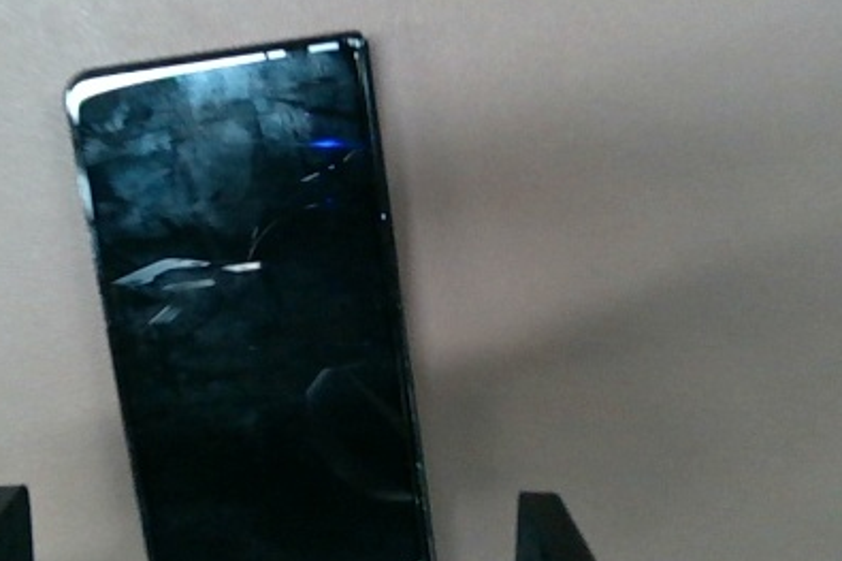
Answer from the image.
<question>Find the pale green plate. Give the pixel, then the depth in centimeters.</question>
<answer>This photo doesn't show any pale green plate.</answer>
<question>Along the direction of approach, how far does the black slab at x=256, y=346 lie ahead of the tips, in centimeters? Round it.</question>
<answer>~4 cm.</answer>
